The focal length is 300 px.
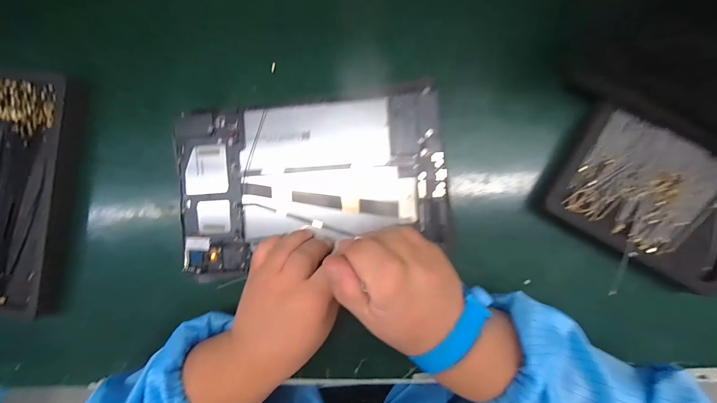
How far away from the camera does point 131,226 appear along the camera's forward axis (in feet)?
1.026

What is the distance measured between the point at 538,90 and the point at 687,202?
6.05 inches

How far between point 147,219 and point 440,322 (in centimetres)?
30.2

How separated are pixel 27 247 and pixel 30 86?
0.166 m

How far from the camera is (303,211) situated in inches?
10.71

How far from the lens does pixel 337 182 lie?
0.879 ft

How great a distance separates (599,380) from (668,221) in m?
0.160

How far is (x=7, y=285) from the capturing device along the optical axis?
309mm

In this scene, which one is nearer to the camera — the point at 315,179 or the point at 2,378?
the point at 315,179

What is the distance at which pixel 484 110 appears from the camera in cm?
28.0

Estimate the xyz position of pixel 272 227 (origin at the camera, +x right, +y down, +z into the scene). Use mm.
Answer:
(-78, 24, 273)

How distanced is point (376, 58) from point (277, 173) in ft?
1.114

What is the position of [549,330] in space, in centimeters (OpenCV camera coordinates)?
(13.0, 8.8, 20.4)

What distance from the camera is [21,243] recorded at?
1.023ft

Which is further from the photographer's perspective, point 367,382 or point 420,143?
point 367,382

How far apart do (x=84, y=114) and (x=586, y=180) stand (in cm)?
49.1

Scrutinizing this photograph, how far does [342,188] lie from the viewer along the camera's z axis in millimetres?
267

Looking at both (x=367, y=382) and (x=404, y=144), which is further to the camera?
(x=367, y=382)

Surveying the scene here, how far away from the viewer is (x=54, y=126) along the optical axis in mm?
303

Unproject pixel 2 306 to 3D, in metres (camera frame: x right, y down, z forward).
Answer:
(-0.368, 0.108, 0.311)

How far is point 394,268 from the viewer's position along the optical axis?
0.568ft
